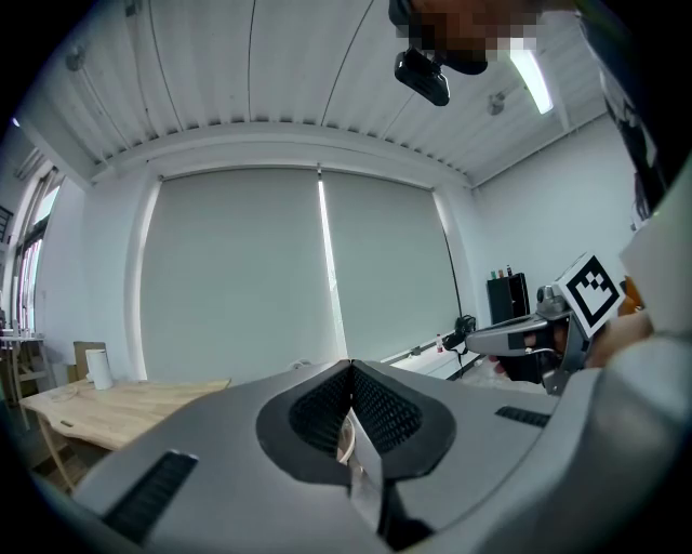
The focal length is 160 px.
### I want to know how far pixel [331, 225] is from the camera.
It's about 1.49 metres away.

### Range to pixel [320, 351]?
Roughly 1.34 metres from the viewpoint.

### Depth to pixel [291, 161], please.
Around 1.43 metres.

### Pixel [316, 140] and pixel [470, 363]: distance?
Best guess: 3.11 metres.

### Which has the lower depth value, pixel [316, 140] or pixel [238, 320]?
The nearer one is pixel [238, 320].

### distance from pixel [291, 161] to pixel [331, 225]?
Around 0.84 metres, point to point.

